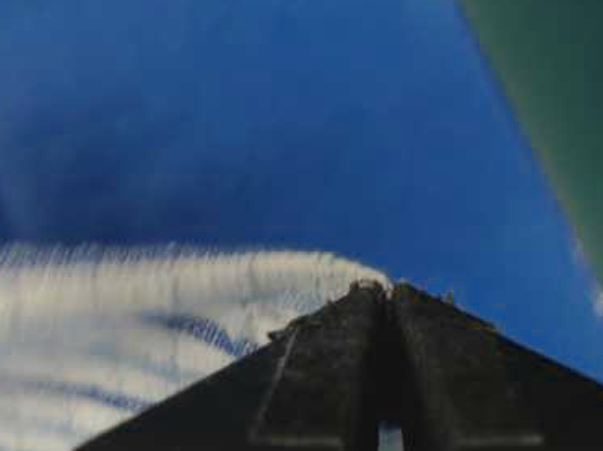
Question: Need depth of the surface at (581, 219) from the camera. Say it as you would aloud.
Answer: Thirty-seven centimetres

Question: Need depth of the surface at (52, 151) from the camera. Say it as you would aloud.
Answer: Thirty-six centimetres

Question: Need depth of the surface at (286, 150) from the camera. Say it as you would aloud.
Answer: Thirty-seven centimetres

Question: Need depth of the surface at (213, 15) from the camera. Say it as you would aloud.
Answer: Thirty-nine centimetres

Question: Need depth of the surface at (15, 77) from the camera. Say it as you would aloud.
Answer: Thirty-seven centimetres

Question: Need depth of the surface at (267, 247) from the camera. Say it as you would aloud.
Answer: Thirty-six centimetres

